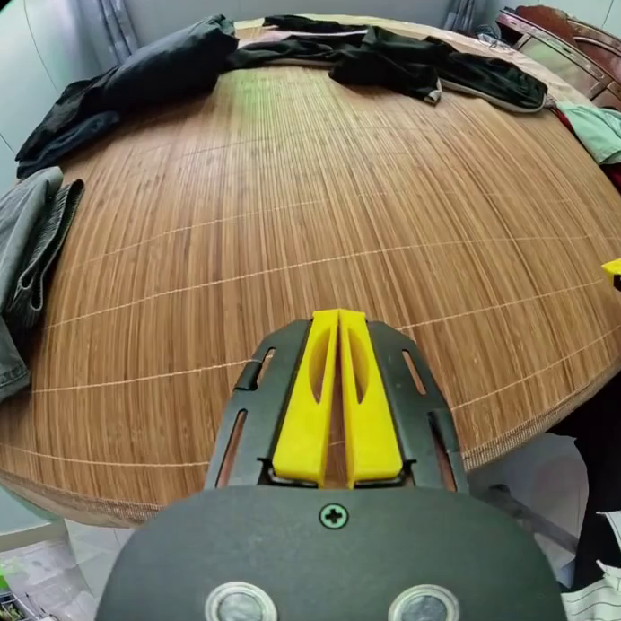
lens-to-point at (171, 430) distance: 6.8in
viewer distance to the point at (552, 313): 7.7in
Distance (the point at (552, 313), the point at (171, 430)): 15.1in
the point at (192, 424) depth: 6.9in
